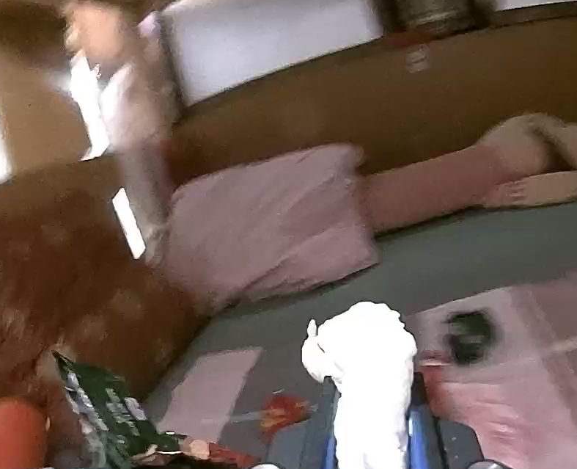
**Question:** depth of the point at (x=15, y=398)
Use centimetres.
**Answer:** 59.9cm

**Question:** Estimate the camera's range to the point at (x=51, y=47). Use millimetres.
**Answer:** 2547mm

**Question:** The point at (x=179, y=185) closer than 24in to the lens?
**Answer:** no

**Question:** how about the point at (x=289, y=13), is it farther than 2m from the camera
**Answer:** no

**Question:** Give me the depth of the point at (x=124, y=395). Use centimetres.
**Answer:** 23.0cm

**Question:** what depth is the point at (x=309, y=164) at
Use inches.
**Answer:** 46.1in

